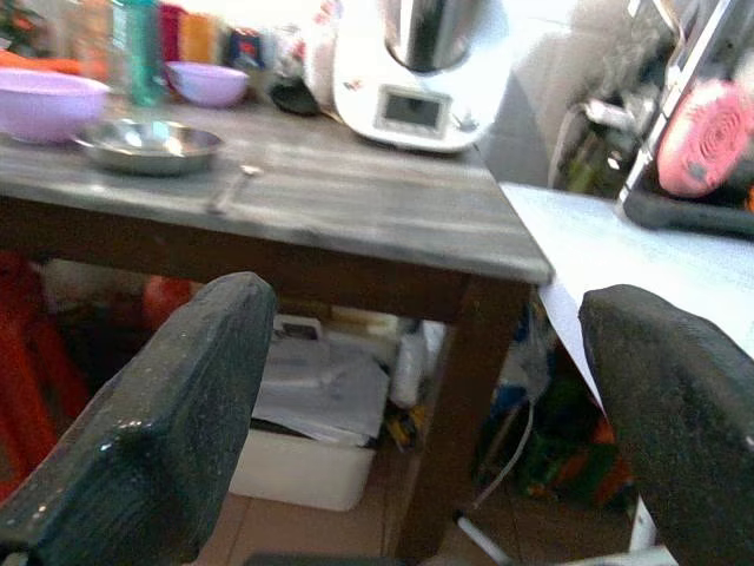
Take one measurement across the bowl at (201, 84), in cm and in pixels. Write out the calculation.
Physical size ≈ 13.1 cm
Edge pixels: (170, 81), (245, 89)
Size in pixels = sqrt((245 - 170)^2 + (89 - 81)^2) = 75 px
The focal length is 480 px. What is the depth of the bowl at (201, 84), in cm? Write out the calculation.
Depth = focal length * physical size / size in pixels = 480 * 13.1 / 75 = 83.8 cm
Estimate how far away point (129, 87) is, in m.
0.739
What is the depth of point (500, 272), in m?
0.430
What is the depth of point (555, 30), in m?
0.970
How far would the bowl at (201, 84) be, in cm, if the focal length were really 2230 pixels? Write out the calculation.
Depth = focal length * physical size / size in pixels = 2230 * 13.1 / 75 = 389.5 cm
